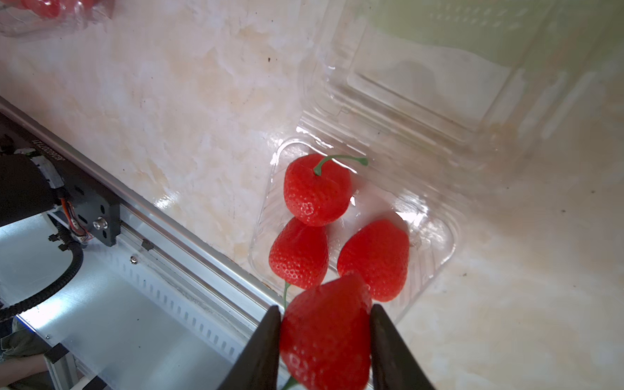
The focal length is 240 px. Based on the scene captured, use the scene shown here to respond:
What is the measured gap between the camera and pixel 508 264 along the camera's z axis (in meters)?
0.128

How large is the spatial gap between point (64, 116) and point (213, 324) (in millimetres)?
245

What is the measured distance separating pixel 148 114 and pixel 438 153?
0.701 ft

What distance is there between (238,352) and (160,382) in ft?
0.756

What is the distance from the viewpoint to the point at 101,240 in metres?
0.279

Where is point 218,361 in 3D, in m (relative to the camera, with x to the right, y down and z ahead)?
(-0.111, 0.186, 0.293)

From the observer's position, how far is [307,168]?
0.129 metres

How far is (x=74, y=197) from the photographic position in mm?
266

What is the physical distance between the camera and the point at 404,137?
0.126 meters

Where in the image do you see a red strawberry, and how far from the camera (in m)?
[327,342], 0.079 m

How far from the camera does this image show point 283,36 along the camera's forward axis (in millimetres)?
131

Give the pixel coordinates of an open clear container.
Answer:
(435, 244)

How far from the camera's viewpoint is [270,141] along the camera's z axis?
158 mm

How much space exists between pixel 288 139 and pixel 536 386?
21.7 cm

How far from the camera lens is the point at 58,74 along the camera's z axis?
0.217 metres

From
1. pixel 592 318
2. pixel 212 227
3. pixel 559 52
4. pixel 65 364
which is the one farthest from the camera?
pixel 65 364

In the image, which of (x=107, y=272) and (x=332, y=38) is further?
(x=107, y=272)

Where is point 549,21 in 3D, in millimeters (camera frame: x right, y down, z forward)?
(97, -66, 90)

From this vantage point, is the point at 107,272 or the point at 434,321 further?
the point at 107,272
